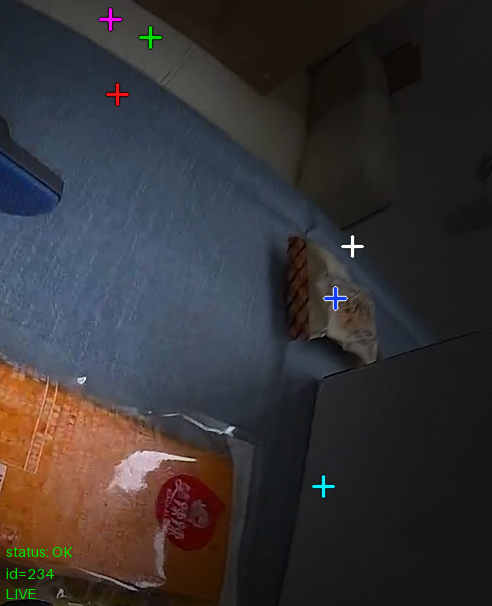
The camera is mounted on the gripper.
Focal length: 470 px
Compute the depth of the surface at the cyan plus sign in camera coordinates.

197 millimetres

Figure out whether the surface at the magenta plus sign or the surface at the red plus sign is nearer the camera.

the surface at the red plus sign

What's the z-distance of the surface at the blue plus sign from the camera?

242 millimetres

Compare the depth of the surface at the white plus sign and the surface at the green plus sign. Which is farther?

the surface at the green plus sign

